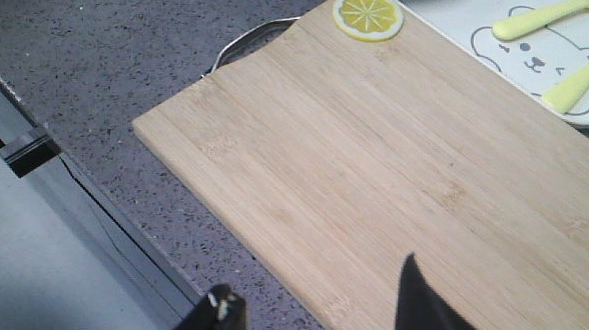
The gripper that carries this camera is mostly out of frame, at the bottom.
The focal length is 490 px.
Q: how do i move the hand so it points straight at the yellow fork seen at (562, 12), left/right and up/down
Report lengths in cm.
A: The offset is 22.3 cm right and 5.7 cm up.
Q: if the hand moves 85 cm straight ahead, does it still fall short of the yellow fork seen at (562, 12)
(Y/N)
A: N.
